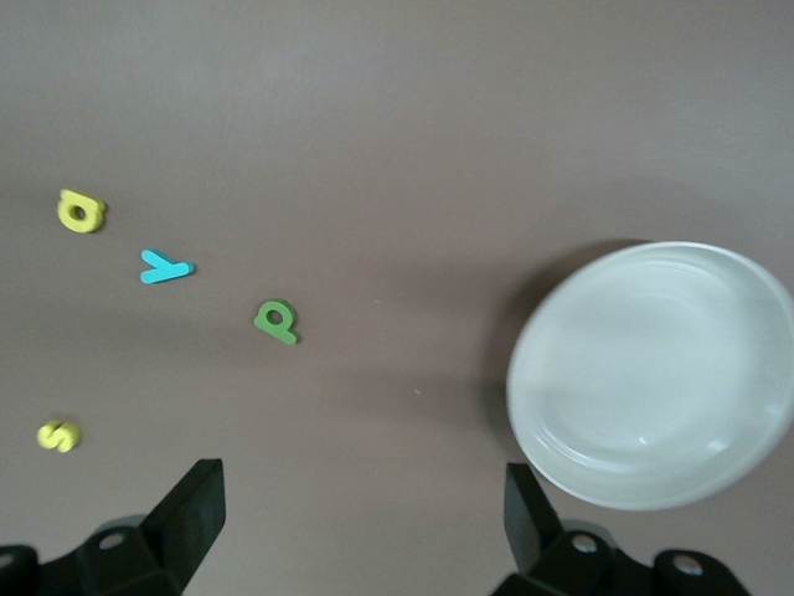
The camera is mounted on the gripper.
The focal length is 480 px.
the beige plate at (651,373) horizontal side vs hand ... right
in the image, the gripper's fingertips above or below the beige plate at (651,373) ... below
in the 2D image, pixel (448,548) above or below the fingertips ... below
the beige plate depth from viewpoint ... 344 millimeters
